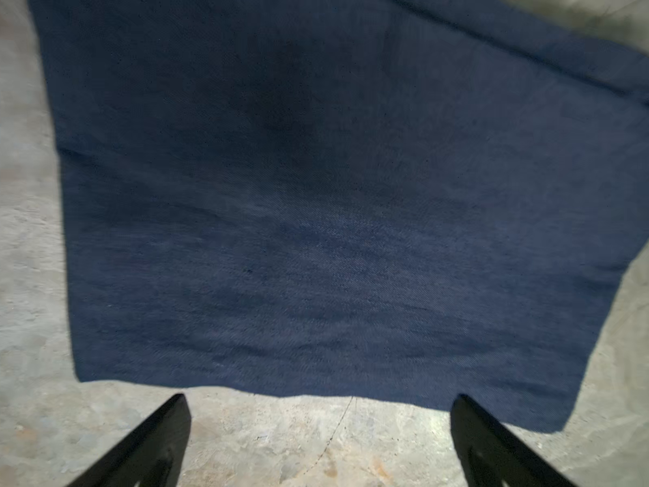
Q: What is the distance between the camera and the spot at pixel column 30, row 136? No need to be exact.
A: The depth is 16cm.
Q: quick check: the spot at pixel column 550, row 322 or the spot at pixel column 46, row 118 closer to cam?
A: It looks like the spot at pixel column 46, row 118 is nearer.
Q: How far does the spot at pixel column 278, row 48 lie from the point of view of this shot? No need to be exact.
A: I'd estimate 15cm.
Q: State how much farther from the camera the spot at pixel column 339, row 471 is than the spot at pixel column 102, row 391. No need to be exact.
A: Just about 3cm.
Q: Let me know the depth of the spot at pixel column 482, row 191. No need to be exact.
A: It's 16cm away.
